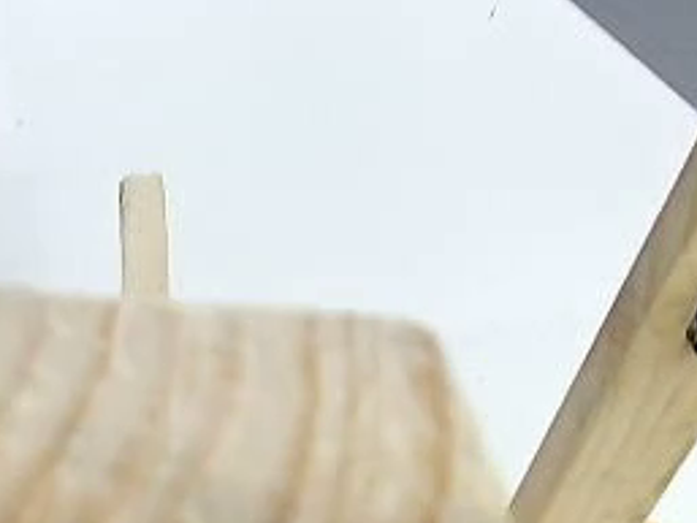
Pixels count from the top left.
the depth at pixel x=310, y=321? 63 millimetres, roughly.
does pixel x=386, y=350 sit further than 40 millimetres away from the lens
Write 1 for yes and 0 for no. 1
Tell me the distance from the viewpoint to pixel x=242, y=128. I'd estimate 540 millimetres.
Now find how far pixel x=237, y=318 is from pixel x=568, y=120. Looks like 532 millimetres.
